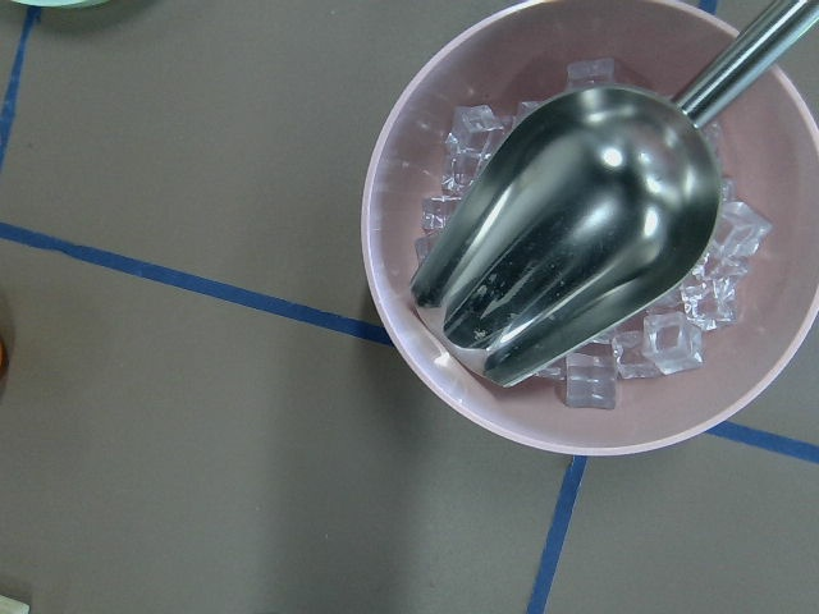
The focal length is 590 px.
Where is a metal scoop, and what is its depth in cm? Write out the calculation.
Position in the image: (586, 218)
Edge pixels: (541, 106), (711, 235)
Size in the image = √((711 - 541)² + (235 - 106)²) = 213 px
Actual size ≈ 9.0 cm
Depth = focal length × actual size / size in the image = 590 × 9.0 / 213 = 24.9 cm
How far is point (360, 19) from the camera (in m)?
0.357
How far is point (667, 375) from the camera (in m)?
0.298
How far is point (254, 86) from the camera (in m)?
0.363
